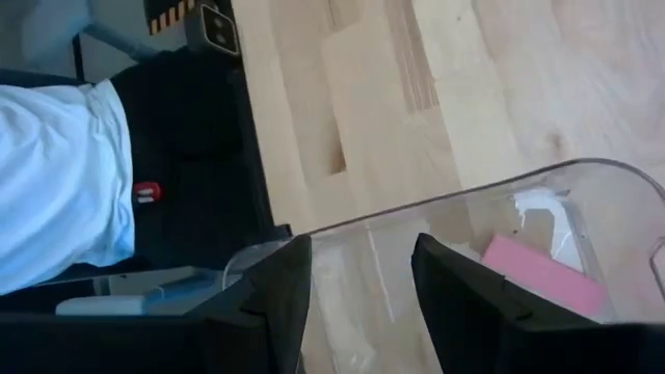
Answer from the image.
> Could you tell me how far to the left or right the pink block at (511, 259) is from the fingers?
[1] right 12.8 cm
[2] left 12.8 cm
1
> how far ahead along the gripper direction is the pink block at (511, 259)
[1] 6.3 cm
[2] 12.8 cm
2
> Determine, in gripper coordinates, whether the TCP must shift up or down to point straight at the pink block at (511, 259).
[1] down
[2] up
1
